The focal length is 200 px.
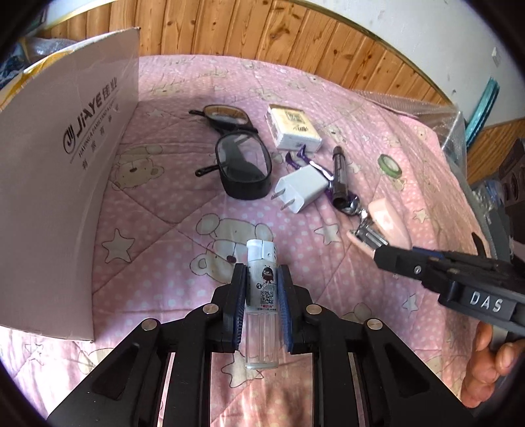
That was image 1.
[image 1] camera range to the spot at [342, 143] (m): 0.276
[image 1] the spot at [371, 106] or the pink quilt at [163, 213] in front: pink quilt at [163, 213]
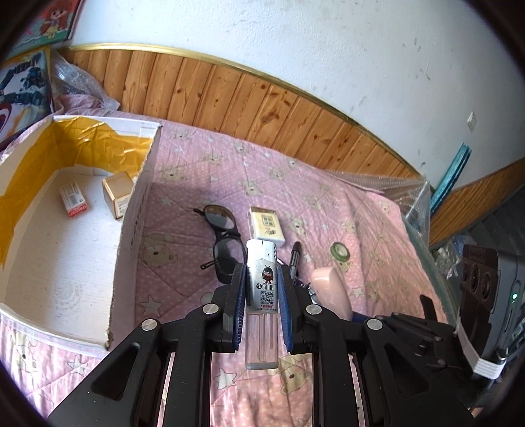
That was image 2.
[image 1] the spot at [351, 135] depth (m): 0.305
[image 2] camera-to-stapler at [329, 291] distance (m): 0.140
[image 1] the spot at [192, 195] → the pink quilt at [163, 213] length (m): 0.030
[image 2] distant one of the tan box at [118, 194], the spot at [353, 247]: spot at [353, 247]
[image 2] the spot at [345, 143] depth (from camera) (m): 0.653
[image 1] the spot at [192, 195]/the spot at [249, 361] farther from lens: spot at [192, 195]
